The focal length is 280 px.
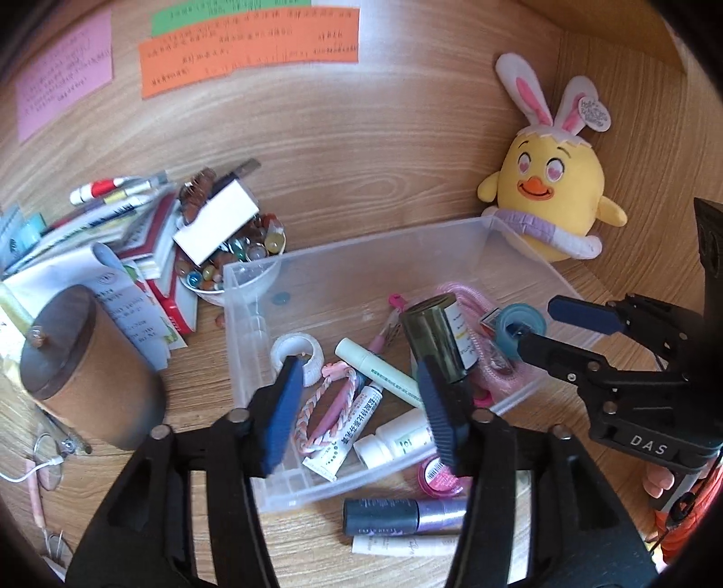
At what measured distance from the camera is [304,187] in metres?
0.283

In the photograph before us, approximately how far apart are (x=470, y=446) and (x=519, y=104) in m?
0.393

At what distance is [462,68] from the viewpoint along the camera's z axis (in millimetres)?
230

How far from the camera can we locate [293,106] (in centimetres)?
21.9

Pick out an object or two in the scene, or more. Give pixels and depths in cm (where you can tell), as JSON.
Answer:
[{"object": "pink-and-white braided cord", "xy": [326, 407]}, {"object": "clear plastic bin", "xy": [362, 247]}, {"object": "dark tube", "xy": [402, 516], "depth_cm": 12.2}, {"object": "brown lidded canister", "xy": [77, 362]}, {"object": "bead bowl", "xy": [235, 253], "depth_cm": 22.6}, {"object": "teal tape roll", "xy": [520, 324], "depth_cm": 18.1}]

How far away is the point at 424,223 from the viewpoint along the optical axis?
14.97 inches

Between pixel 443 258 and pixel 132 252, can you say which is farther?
pixel 443 258

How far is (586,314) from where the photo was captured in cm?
13.9

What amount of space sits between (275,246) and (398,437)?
18.5 centimetres

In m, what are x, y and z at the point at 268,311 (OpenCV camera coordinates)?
(-0.082, 0.016, 0.236)

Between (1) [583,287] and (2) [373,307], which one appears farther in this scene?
(1) [583,287]

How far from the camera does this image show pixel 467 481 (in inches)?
5.75

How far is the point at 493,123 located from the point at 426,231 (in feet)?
0.739

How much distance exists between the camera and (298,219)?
305mm

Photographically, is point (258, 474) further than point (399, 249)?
No

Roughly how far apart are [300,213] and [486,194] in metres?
0.257

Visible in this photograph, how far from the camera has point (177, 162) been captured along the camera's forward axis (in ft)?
0.678

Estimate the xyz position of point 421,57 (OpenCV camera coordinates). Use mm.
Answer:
(64, -252, 213)
